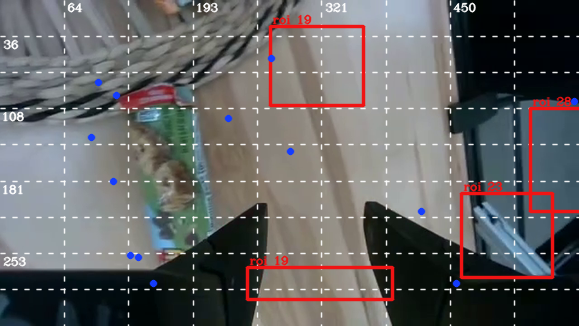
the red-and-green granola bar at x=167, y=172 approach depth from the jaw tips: 40 mm.
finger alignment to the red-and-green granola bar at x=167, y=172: Left by 72 mm / up by 2 mm.
